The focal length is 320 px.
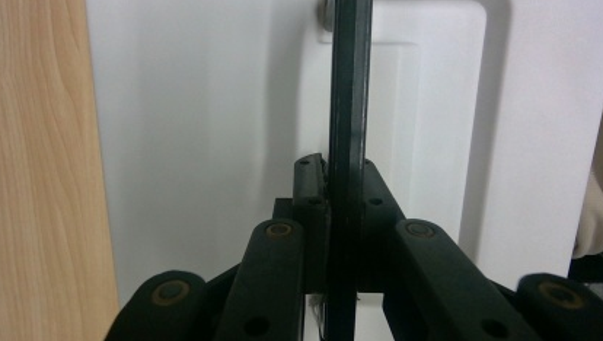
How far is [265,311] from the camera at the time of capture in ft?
0.170

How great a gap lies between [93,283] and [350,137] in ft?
1.243

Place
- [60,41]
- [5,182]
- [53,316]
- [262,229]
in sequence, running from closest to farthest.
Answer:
[262,229] < [60,41] < [5,182] < [53,316]

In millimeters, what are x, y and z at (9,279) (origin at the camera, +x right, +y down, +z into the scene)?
(-319, 118, 343)

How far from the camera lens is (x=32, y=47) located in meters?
0.288

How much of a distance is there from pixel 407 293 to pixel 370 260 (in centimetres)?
1.5

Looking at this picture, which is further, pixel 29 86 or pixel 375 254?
pixel 29 86

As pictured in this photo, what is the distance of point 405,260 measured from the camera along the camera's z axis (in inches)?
2.59

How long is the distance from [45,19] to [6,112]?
0.322 ft

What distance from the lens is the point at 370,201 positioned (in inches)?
3.31

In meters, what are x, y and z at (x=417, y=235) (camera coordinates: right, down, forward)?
(0.026, 0.015, 0.071)

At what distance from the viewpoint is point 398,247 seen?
0.070 metres

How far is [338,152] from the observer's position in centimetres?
7.8

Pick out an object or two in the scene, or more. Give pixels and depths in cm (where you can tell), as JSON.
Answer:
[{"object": "white lid", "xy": [204, 127]}, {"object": "handle", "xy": [350, 114], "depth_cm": 7.7}]

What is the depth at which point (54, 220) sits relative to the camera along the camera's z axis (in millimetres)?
326

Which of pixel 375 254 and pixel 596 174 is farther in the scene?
pixel 596 174

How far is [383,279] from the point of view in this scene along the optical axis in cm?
7.9

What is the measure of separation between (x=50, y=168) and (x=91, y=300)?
151 mm
